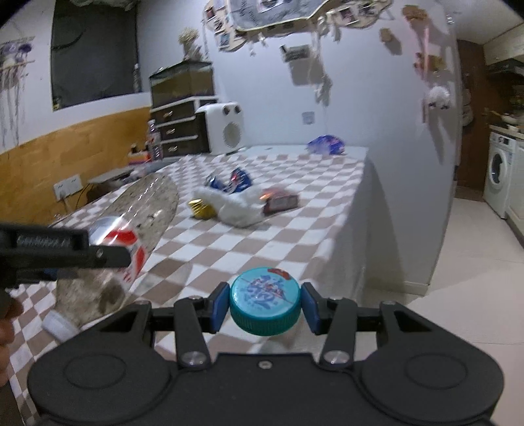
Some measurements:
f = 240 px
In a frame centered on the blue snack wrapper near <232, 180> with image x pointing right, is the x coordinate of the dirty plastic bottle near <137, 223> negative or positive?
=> Negative
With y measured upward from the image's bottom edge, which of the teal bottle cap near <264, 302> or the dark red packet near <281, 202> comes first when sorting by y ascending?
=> The teal bottle cap
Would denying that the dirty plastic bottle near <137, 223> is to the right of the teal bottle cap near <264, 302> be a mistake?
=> No
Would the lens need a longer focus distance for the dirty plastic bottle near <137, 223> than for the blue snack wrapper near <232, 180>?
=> No
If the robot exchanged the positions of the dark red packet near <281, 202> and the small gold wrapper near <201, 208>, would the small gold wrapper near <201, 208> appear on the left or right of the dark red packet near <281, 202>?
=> Right
